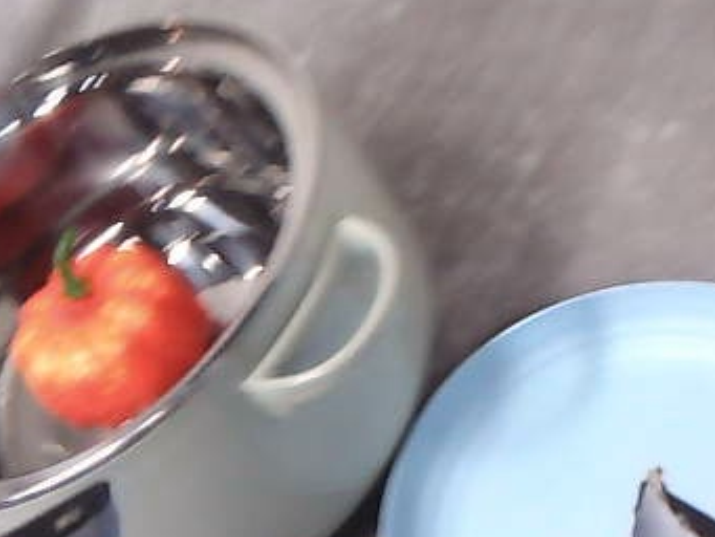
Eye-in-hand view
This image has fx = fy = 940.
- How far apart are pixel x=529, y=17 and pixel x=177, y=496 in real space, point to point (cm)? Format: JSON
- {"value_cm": 35.0}
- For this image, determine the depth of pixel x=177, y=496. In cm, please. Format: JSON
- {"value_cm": 31.8}
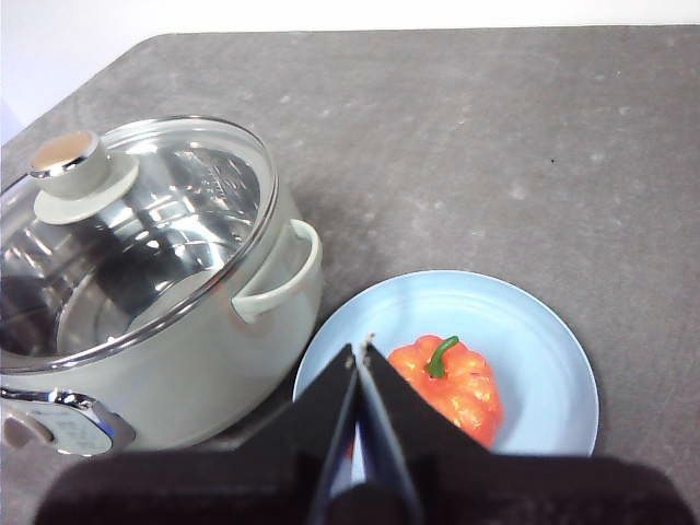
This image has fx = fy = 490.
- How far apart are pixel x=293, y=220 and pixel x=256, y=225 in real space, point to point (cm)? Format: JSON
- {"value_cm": 3.2}
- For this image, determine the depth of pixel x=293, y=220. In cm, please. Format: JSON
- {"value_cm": 32.8}
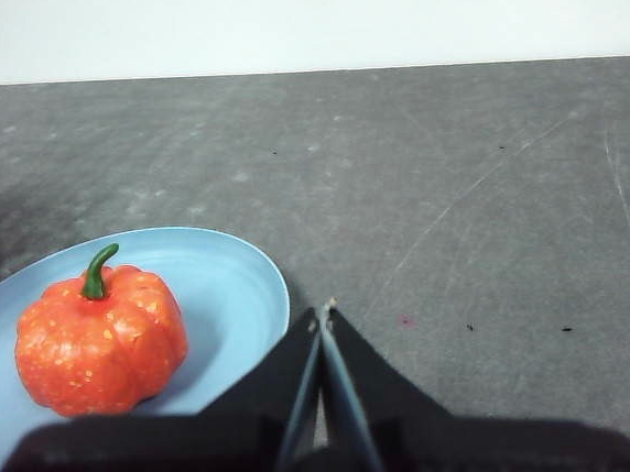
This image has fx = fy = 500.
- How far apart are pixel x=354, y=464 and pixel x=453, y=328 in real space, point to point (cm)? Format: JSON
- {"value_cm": 22.1}
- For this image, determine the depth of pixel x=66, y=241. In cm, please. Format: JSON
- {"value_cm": 40.6}
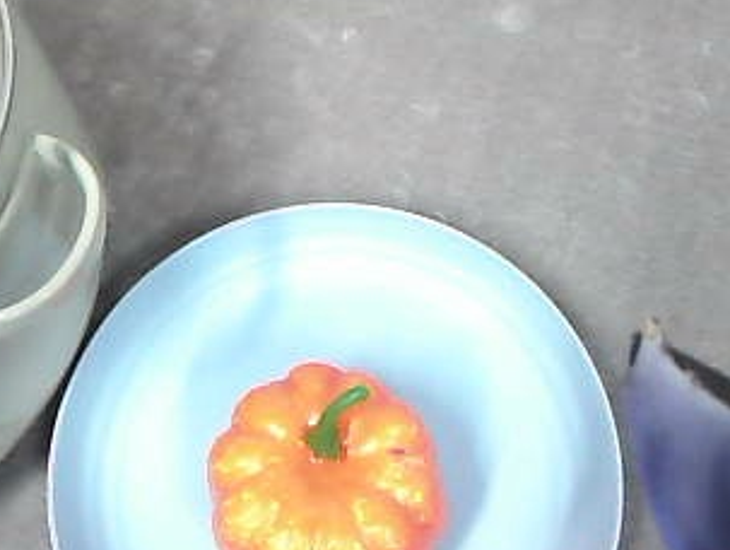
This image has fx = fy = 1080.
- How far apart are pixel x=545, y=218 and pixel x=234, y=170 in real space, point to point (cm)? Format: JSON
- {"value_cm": 13.4}
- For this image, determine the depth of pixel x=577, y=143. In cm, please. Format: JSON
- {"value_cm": 46.9}
